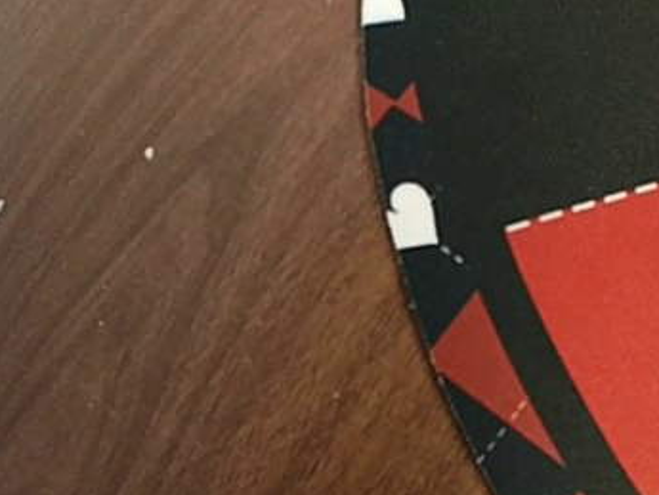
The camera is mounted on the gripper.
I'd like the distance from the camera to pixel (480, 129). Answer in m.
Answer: 0.142
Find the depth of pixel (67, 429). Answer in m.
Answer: 0.151
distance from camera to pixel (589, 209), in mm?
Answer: 131
